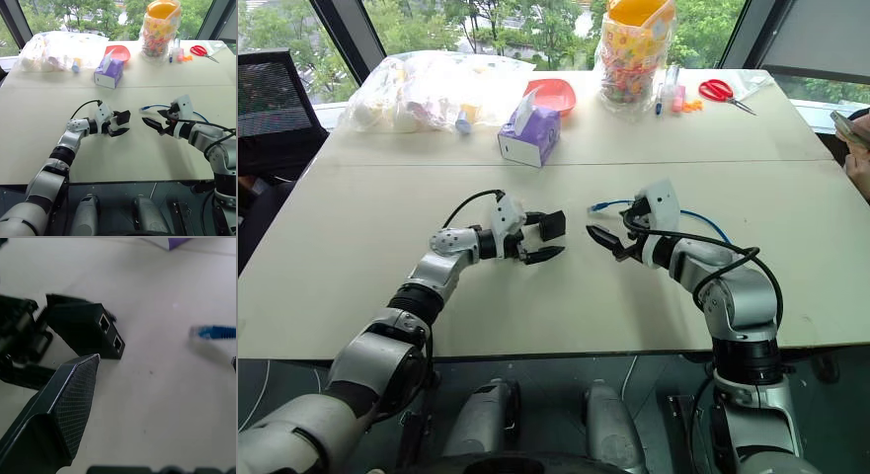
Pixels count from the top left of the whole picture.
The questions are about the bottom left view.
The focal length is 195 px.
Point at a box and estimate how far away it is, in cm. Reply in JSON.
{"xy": [87, 328], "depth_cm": 14.8}
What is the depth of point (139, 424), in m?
0.144
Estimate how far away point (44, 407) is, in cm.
5.9
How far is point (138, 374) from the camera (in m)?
0.170
